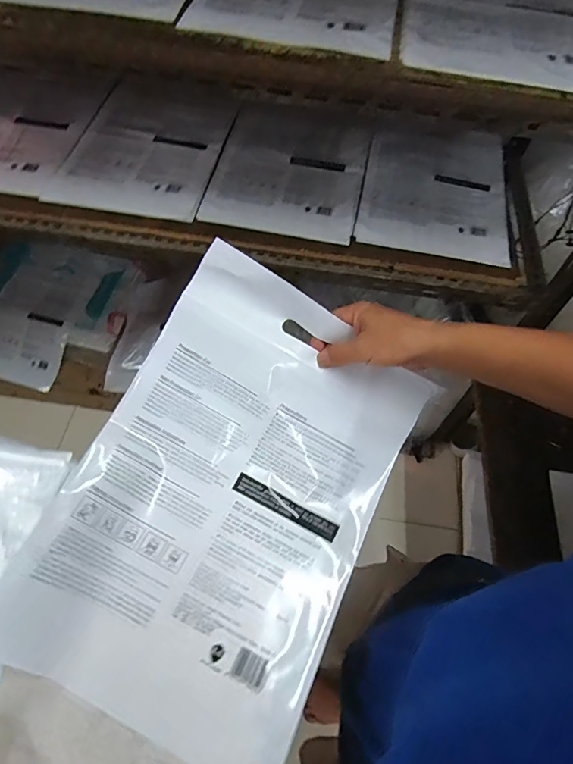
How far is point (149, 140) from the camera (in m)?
0.948
